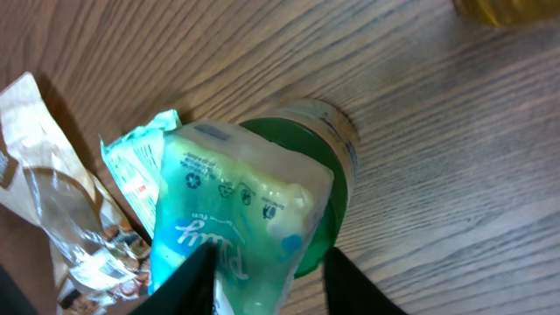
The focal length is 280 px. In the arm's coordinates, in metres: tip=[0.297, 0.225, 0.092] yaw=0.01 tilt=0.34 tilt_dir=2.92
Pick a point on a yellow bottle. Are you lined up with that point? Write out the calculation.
Yellow bottle: at (496, 12)
Where the gripper would land: (276, 260)
Error right in the picture ~ 0.065 m
Error up in the picture ~ 0.080 m
Picture right, in the arm's axes = (cos(yaw), sin(yaw)) = (cos(0.01), sin(0.01)) = (1.000, 0.010)
Picture up, in the arm's axes = (-sin(yaw), cos(yaw)) = (-0.010, 1.000)
Move = error right * picture right + error up * picture up = 0.065 * (1.000, 0.010) + 0.080 * (-0.010, 1.000) = (0.064, 0.081) m
New position = tip + move = (0.297, 0.225) + (0.064, 0.081) = (0.361, 0.306) m
Distance to move = sqrt(0.064**2 + 0.081**2) = 0.103 m
Lined up (within 0.02 m)? 0.103 >= 0.02, so no
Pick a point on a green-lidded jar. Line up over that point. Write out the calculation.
Green-lidded jar: at (306, 126)
Where the gripper would land: (276, 260)
Error right in the picture ~ -0.001 m
Error up in the picture ~ 0.038 m
Picture right, in the arm's axes = (cos(yaw), sin(yaw)) = (cos(0.01), sin(0.01)) = (1.000, 0.010)
Picture up, in the arm's axes = (-sin(yaw), cos(yaw)) = (-0.010, 1.000)
Move = error right * picture right + error up * picture up = -0.001 * (1.000, 0.010) + 0.038 * (-0.010, 1.000) = (-0.001, 0.038) m
New position = tip + move = (0.297, 0.225) + (-0.001, 0.038) = (0.296, 0.263) m
Distance to move = sqrt((-0.001)**2 + 0.038**2) = 0.038 m
Lined up before moving (within 0.02 m)? 0.038 >= 0.02, so no
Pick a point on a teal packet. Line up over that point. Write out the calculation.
Teal packet: at (131, 156)
Where the gripper would land: (276, 260)
Error right in the picture ~ -0.136 m
Error up in the picture ~ -0.005 m, after correcting for the viewing angle (in raw pixels, the point is above the landing spot)
Picture right, in the arm's axes = (cos(yaw), sin(yaw)) = (cos(0.01), sin(0.01)) = (1.000, 0.010)
Picture up, in the arm's axes = (-sin(yaw), cos(yaw)) = (-0.010, 1.000)
Move = error right * picture right + error up * picture up = -0.136 * (1.000, 0.010) + (-0.005) * (-0.010, 1.000) = (-0.136, -0.006) m
New position = tip + move = (0.297, 0.225) + (-0.136, -0.006) = (0.161, 0.219) m
Distance to move = sqrt((-0.136)**2 + (-0.006)**2) = 0.136 m
Lined up before moving (within 0.02 m)? 0.136 >= 0.02, so no
